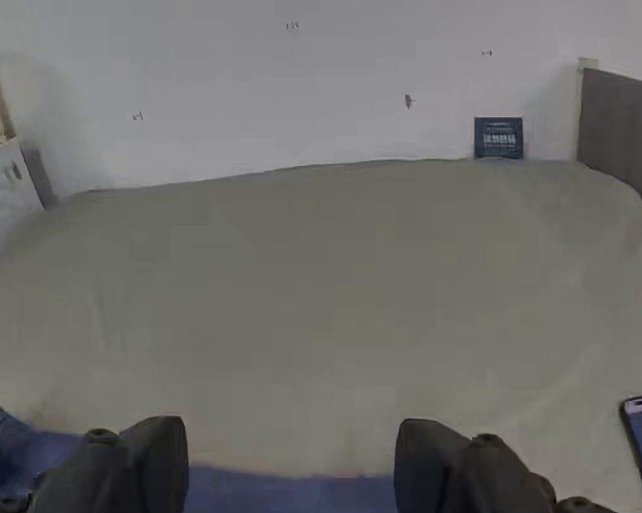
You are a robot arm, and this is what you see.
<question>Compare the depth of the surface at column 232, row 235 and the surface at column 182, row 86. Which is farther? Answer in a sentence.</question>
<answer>I'd go with the surface at column 182, row 86.</answer>
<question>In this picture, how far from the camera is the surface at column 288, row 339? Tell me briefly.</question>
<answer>49 cm, roughly.</answer>
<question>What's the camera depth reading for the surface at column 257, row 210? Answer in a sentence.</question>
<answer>I'd estimate 90 cm.</answer>
